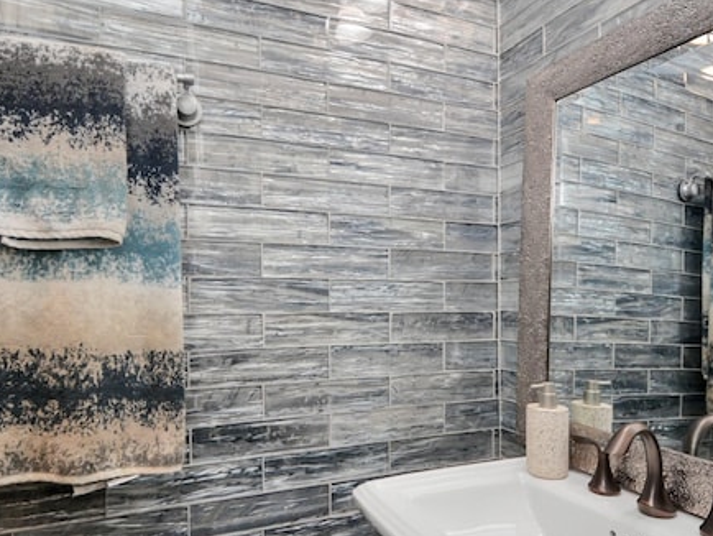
What depth would a depth sensor at the camera report for the towel rack at (x=183, y=99)?
(A) 378.4 centimetres
(B) 94.4 centimetres
(C) 757.7 centimetres
(D) 189.0 centimetres
Answer:
B
depth from camera for the hanging bath towel at (x=58, y=314)
(A) 40.5 centimetres
(B) 85.7 centimetres
(C) 19.2 centimetres
Answer:
B
By how much does the camera's distance to the lotion bottle at (x=546, y=434) exceed its distance to the faucet spout at (x=653, y=469)?
(A) 13.6 centimetres
(B) 3.1 centimetres
(C) 6.4 centimetres
Answer:
A
What's the as-the-crow-flies distance from the towel rack at (x=183, y=99) to the hanging bath towel at (x=58, y=314)?
(A) 196.9 centimetres
(B) 432.4 centimetres
(C) 40.8 centimetres
(D) 89.7 centimetres
Answer:
C
